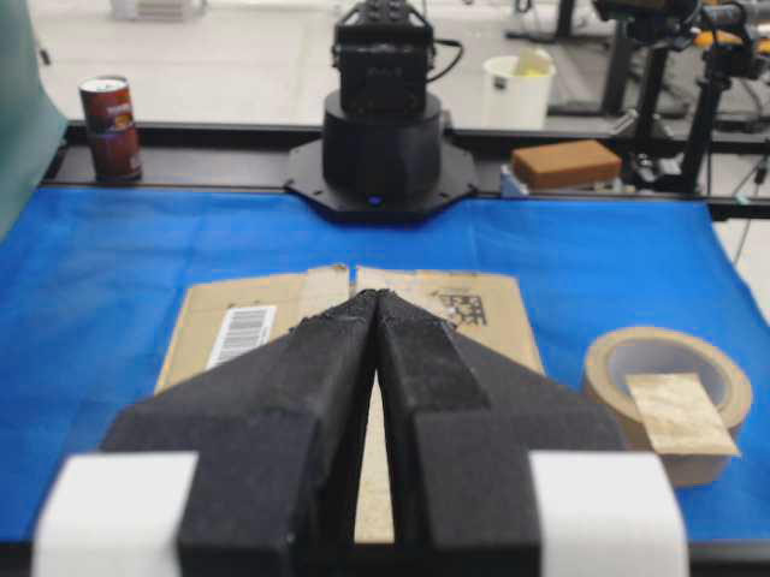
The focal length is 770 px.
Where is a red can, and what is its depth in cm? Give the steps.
Location: (110, 126)
Endpoints: (102, 77), (120, 183)
Size in pixels = √((120 − 102)² + (183 − 77)²) = 108 px
Actual size ≈ 11.7 cm
Distance from the camera = focal length × actual size ÷ size in pixels = 770 × 11.7 ÷ 108 = 83.4 cm
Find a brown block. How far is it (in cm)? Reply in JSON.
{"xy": [567, 164], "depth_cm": 83.2}
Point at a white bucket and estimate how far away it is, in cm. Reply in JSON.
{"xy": [521, 90], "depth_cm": 279.6}
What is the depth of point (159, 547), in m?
0.062
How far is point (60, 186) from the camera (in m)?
0.824
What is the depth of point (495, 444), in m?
0.071
